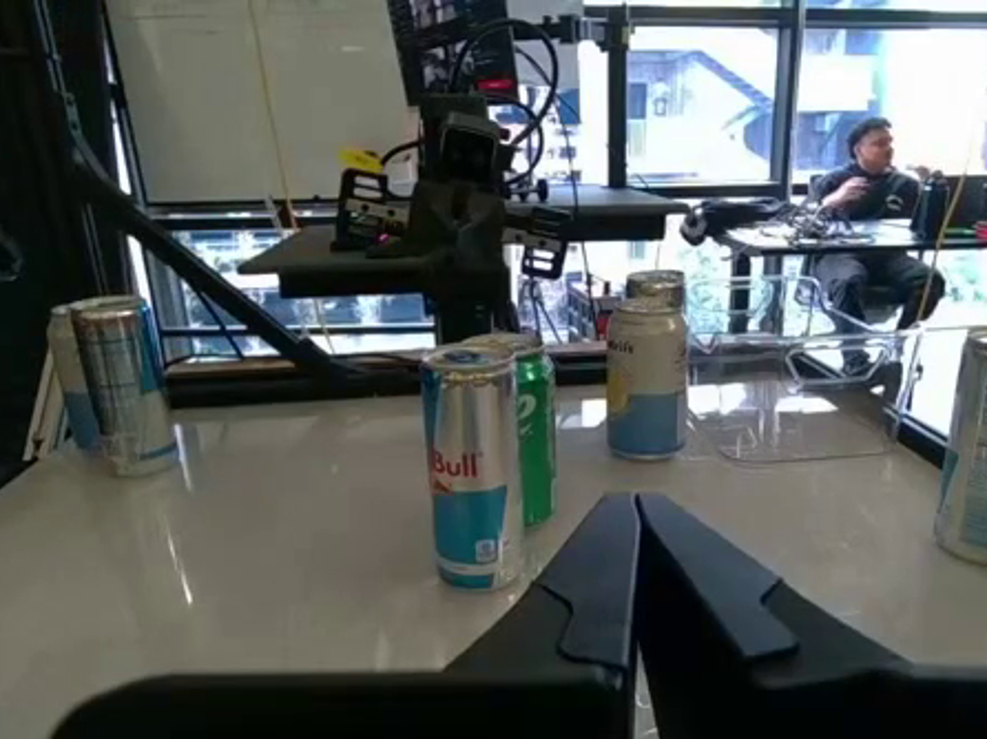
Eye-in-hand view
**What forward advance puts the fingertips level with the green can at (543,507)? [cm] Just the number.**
33

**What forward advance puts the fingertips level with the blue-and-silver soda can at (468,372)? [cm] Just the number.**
26

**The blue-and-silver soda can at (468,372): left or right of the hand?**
left

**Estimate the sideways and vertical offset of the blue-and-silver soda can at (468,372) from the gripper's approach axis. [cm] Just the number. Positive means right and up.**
-6, -6

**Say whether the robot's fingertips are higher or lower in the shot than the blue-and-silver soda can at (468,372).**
lower

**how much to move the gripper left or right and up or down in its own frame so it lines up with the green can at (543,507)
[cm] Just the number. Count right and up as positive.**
-3, -18

